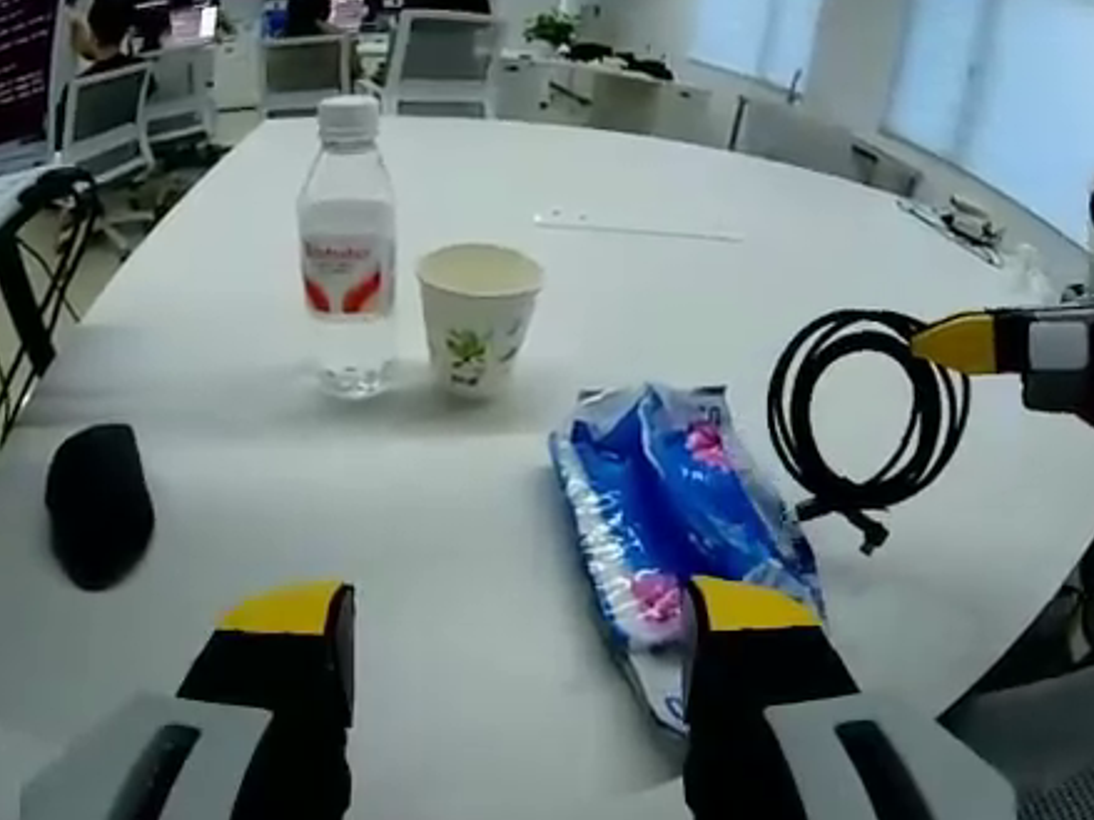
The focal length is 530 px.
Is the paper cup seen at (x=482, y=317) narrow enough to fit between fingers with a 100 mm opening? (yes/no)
Yes.
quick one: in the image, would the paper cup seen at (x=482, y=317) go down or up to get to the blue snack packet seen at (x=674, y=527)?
Down.
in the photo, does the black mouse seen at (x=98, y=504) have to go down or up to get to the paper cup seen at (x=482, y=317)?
Up.
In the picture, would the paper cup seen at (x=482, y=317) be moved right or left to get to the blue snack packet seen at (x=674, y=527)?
Right.
